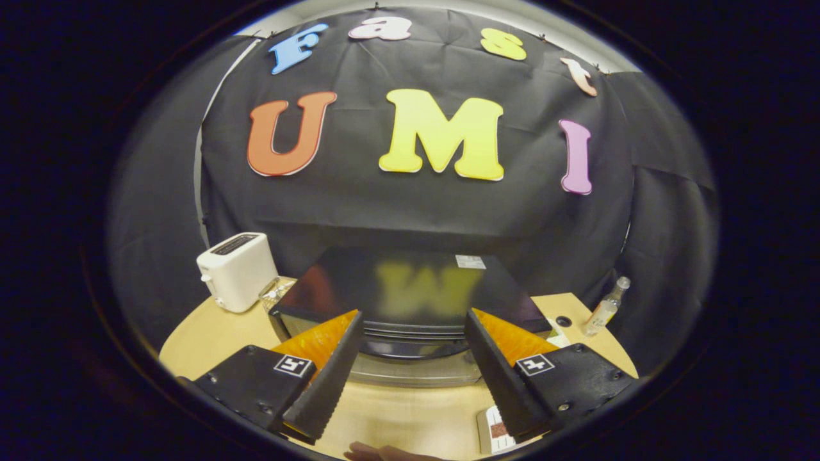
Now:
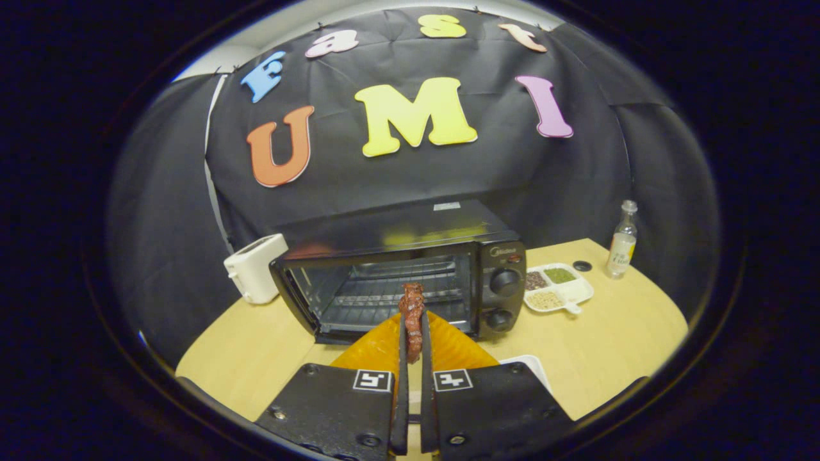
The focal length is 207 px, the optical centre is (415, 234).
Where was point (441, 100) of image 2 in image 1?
[479, 126]
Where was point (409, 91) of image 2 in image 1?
[447, 106]
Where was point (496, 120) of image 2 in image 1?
[526, 162]
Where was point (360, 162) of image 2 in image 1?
[372, 173]
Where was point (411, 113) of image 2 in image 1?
[444, 132]
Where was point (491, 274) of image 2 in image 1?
hidden
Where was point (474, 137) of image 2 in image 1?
[500, 176]
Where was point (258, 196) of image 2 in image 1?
[246, 181]
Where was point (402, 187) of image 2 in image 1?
[410, 213]
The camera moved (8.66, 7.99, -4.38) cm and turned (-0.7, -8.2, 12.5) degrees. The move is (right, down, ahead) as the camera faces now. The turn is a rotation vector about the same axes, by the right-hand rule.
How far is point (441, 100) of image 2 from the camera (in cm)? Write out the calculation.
Match in image 1: (479, 126)
Lens distortion: too large to triangulate
Estimated depth ≈ 49.5 cm
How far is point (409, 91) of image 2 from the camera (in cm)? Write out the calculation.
Match in image 1: (447, 106)
Lens distortion: too large to triangulate
Estimated depth ≈ 48.9 cm
